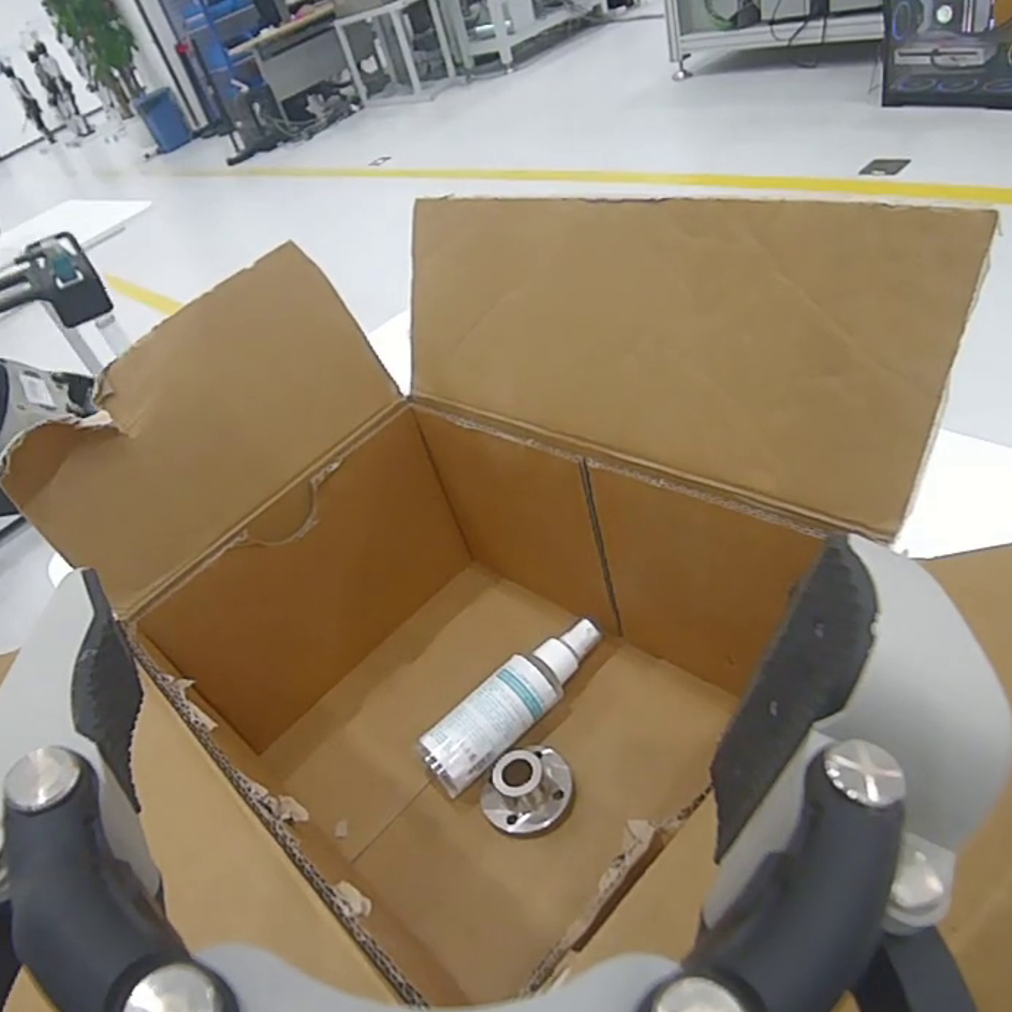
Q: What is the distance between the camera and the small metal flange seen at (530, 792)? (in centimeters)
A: 38.7 cm
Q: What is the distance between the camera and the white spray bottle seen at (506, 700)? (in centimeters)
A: 42.1 cm
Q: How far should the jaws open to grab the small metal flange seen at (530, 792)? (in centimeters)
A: 5.5 cm
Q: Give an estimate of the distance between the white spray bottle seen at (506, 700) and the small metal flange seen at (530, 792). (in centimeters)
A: 5.7 cm
